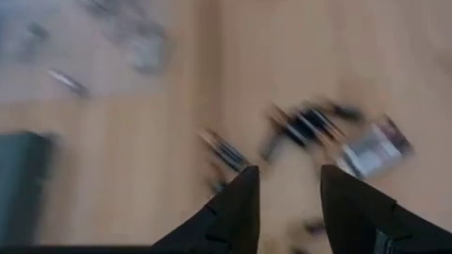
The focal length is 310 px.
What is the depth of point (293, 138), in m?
0.260
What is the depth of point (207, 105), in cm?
29.0
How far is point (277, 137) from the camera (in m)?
0.267
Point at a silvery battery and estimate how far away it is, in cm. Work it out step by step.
Location: (372, 153)
Edges: (360, 136), (384, 169)
Size in the image = √((384 - 360)² + (169 - 136)²) = 41 px
True size ≈ 3.2 cm
Distance = focal length × true size / size in the image = 310 × 3.2 / 41 = 24.2 cm
